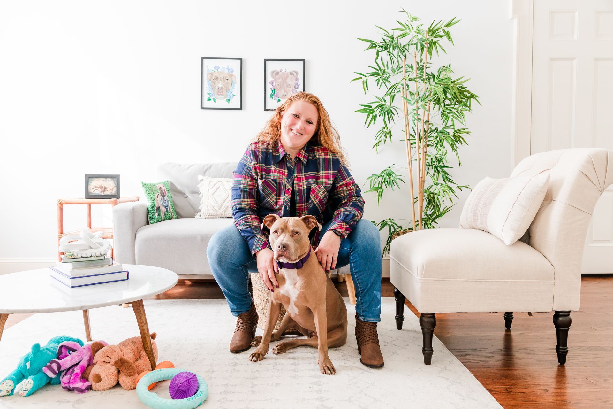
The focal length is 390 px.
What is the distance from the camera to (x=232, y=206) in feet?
5.77

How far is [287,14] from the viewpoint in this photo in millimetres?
3139

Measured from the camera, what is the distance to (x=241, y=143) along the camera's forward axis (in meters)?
3.21

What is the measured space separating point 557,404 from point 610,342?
79 cm

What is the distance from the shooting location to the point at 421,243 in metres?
1.69

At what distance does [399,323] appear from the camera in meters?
2.01

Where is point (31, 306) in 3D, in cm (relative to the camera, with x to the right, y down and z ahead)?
(-81, 30, 115)

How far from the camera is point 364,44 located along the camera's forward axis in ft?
10.4

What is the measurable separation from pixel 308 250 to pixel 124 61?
8.38 feet

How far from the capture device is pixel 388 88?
2.94 meters

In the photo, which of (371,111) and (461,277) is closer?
(461,277)

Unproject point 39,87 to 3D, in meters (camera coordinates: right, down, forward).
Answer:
(-2.11, -0.93, 3.10)

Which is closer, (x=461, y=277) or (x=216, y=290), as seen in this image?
(x=461, y=277)

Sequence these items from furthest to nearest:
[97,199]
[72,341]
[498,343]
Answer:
[97,199]
[498,343]
[72,341]

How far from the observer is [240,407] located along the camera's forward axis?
4.15ft

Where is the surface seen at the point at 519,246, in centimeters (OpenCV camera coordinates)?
(88, 17, 161)

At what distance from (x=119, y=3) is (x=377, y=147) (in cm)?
234

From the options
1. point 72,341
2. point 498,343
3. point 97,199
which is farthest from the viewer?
point 97,199

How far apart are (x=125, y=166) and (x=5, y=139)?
3.09ft

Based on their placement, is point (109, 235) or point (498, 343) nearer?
point (498, 343)

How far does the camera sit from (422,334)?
176 centimetres

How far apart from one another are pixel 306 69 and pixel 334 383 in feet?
8.14

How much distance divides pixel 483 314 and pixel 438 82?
1532 millimetres
